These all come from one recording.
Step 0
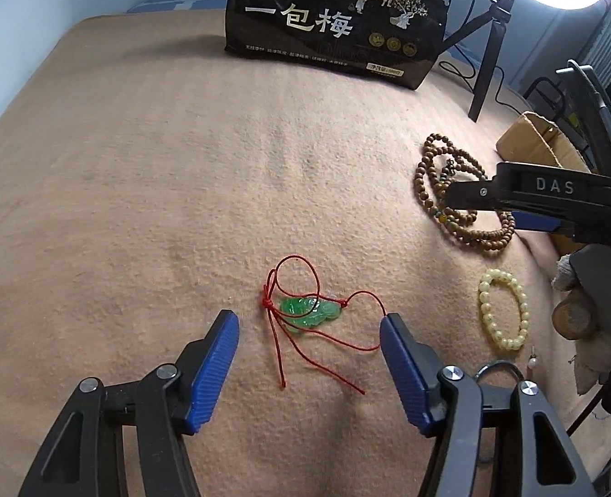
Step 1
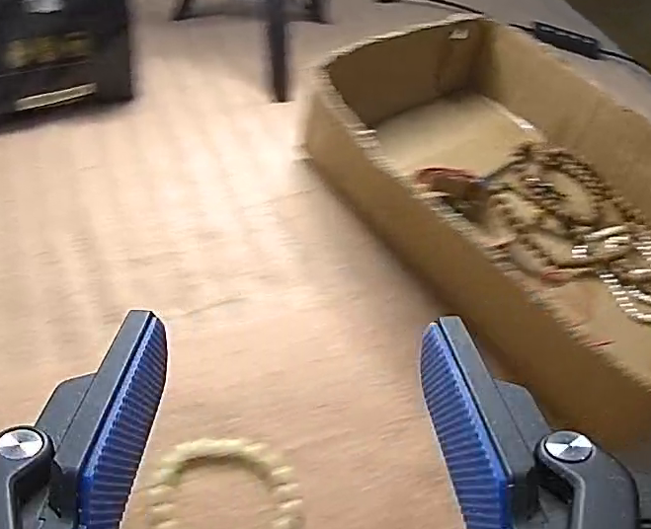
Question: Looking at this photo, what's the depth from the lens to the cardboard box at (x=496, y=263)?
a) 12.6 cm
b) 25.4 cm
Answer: b

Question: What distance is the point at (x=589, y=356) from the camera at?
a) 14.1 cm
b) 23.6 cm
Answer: b

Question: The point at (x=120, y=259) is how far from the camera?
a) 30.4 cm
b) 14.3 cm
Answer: a

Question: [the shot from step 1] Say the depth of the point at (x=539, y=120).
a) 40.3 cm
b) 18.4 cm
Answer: a

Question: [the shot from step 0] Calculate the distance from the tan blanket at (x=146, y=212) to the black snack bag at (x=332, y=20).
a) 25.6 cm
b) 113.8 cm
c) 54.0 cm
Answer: a

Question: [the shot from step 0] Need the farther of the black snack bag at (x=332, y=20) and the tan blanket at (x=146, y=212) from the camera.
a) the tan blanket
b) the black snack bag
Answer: b

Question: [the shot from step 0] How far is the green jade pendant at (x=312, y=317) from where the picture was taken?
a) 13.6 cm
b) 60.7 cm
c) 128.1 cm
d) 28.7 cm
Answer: a

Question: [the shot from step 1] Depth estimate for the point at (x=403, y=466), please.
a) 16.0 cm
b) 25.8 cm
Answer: b

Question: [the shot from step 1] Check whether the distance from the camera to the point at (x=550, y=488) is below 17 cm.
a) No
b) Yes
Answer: b

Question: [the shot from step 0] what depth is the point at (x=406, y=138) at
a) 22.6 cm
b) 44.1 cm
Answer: a

